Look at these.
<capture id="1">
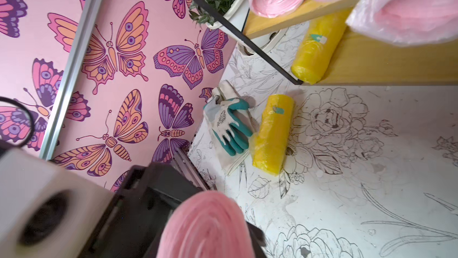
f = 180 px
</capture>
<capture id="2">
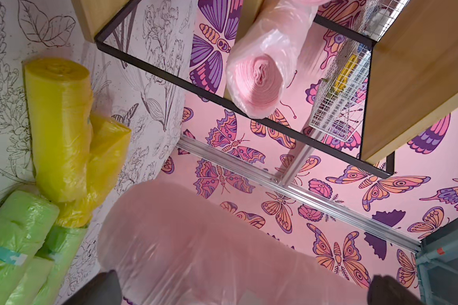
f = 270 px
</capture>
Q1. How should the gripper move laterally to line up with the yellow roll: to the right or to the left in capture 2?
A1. Left.

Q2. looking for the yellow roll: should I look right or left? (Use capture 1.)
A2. Right.

